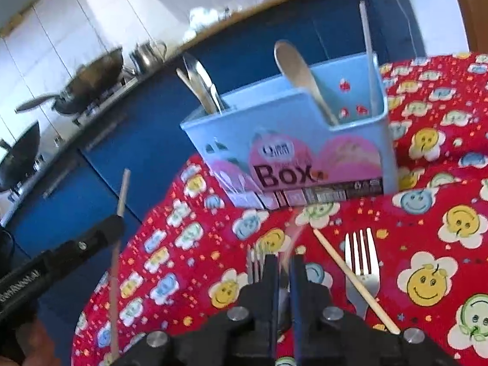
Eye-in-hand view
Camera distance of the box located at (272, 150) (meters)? 0.219 m
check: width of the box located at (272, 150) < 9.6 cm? no
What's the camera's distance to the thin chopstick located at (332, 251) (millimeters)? 189 mm
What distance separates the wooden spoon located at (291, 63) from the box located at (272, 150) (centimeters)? 8.1 cm
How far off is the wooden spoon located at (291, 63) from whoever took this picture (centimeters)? 21.1 cm
